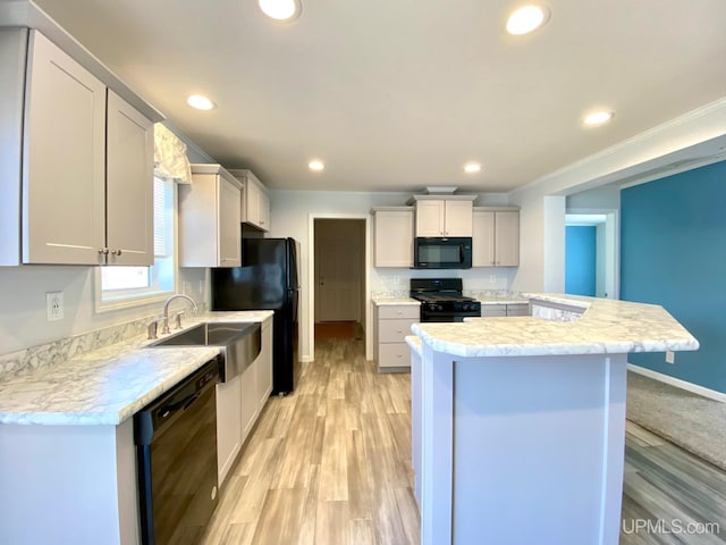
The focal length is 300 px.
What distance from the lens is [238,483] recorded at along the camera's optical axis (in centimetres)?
186

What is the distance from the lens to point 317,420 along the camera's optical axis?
8.59 feet

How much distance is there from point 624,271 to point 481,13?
407 cm

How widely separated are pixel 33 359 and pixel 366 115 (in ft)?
7.04

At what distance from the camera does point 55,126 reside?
103 cm

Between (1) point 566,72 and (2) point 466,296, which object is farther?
(2) point 466,296

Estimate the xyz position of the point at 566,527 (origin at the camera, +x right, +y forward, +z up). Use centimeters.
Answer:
(83, 121, -104)

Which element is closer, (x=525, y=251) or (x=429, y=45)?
(x=429, y=45)

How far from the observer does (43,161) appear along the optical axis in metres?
1.00

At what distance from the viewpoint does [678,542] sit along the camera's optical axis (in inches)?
57.5

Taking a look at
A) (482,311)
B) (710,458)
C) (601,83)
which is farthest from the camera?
(482,311)

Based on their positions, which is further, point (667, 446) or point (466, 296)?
point (466, 296)

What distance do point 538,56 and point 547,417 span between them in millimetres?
1643

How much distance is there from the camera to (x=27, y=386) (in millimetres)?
1083

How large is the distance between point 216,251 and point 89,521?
68.1 inches

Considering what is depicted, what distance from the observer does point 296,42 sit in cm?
134

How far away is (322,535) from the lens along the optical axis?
1.51m

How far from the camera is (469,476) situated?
116cm

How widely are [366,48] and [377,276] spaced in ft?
10.1

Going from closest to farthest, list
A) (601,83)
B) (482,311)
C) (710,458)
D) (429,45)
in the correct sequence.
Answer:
(429,45)
(601,83)
(710,458)
(482,311)

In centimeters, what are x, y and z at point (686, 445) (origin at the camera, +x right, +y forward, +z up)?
(236, 216, -126)

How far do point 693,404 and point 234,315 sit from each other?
14.3 feet

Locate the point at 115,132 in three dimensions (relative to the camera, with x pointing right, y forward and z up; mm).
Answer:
(-1076, 1287, 608)
